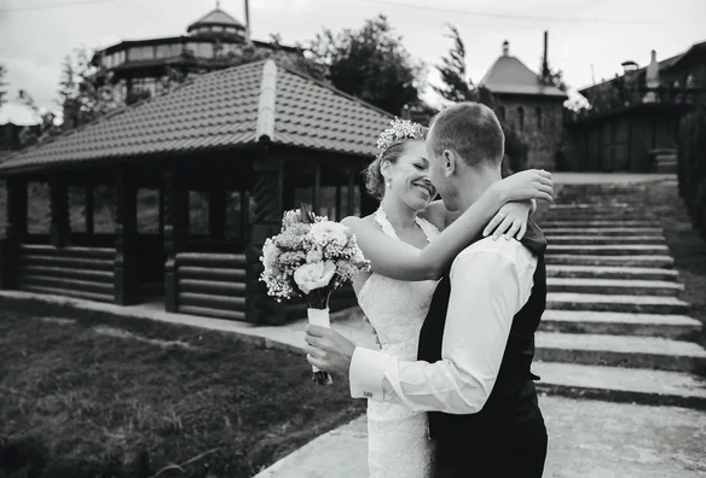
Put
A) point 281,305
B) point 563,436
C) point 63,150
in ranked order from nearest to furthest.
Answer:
point 563,436 < point 281,305 < point 63,150

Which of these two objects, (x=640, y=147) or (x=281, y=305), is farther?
(x=640, y=147)

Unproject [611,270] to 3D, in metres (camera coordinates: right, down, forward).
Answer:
(3.79, 0.47, 8.60)

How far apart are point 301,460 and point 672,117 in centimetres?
2191

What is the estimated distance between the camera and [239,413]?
572 cm

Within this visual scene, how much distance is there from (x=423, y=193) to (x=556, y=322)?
5.52m

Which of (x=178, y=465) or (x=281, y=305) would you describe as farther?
(x=281, y=305)

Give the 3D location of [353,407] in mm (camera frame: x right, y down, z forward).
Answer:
(6, 1601, 5554)

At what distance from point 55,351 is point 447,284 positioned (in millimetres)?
8197

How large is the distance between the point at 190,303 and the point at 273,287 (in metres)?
8.72

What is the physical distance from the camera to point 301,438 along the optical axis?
4927mm

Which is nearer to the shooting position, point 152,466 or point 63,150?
point 152,466

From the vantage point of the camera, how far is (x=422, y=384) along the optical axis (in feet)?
5.30

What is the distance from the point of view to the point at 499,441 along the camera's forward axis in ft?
5.79

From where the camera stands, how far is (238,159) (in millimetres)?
10125

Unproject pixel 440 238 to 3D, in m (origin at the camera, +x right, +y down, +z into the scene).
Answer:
(0.29, 0.00, 1.94)

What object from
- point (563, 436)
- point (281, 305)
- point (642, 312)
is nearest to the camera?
point (563, 436)

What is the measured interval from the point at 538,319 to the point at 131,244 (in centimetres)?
1113

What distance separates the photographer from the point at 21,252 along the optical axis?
1437cm

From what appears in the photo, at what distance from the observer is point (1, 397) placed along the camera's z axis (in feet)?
22.6

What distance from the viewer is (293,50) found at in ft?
77.3

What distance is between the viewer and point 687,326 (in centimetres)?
673

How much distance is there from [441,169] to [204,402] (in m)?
4.94
